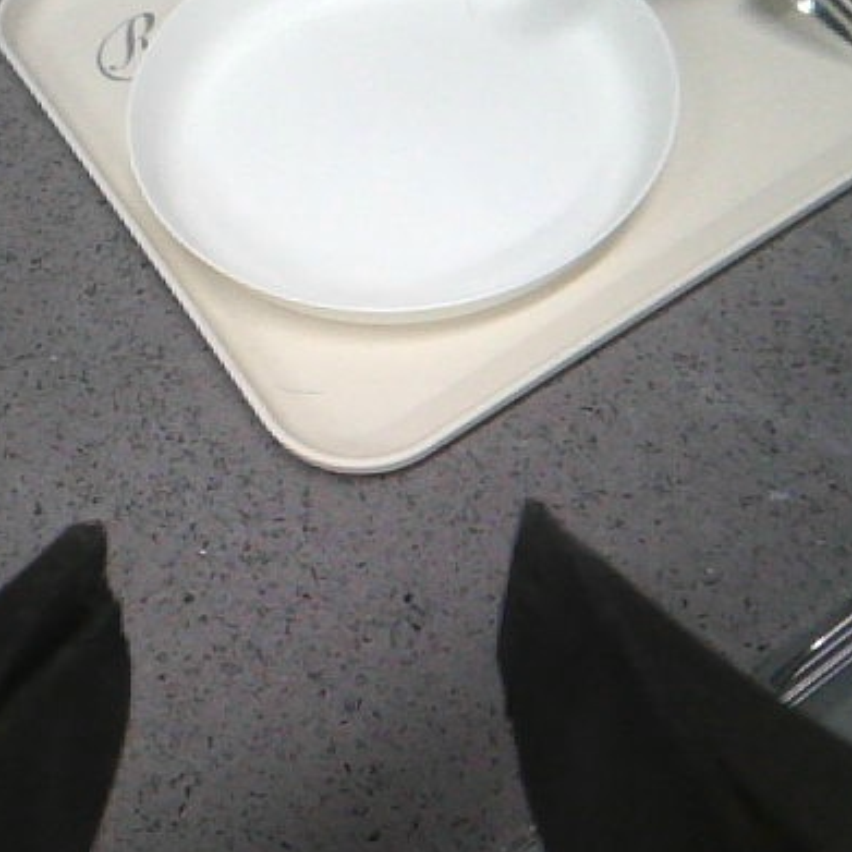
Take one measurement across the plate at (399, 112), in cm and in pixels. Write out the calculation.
Actual size: about 18.2 cm
Edges: (129, 116), (676, 116)
Size in pixels = 676 - 129 = 547 px
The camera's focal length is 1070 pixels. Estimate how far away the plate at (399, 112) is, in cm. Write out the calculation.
Distance from the camera = focal length * actual size / size in pixels = 1070 * 18.2 / 547 = 35.6 cm
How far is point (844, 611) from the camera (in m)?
0.272
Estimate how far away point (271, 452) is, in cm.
31.4
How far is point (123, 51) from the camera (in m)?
0.413
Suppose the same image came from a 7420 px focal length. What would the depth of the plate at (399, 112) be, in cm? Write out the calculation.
Distance from the camera = focal length * actual size / size in pixels = 7420 * 18.2 / 547 = 246.9 cm
